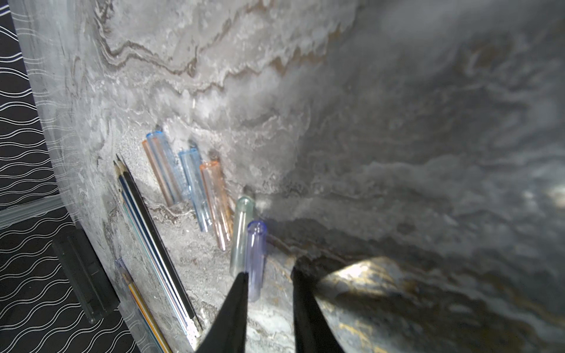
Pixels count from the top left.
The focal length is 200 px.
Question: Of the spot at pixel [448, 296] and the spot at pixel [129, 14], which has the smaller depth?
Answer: the spot at pixel [448, 296]

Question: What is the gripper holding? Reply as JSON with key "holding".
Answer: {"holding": null}

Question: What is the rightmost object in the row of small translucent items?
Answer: It is a purple translucent cap, like a pen cap.

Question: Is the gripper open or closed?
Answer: The gripper is open, with a gap between its two dark fingers.

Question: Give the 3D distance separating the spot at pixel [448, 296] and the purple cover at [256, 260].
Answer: 7.9 centimeters

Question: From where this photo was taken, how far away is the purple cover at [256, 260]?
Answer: 10.8 centimeters

